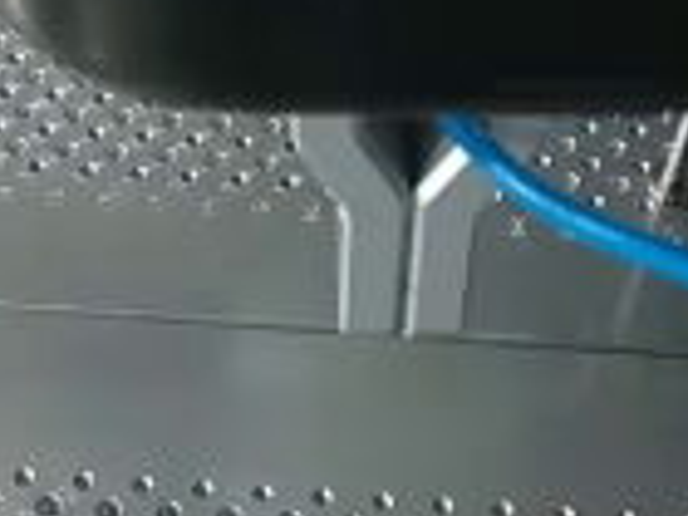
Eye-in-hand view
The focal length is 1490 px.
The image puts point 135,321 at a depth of 53.8 cm.
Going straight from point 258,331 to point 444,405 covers 7.2 cm.
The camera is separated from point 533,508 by 49.8 cm.
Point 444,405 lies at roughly 52.3 cm from the camera.
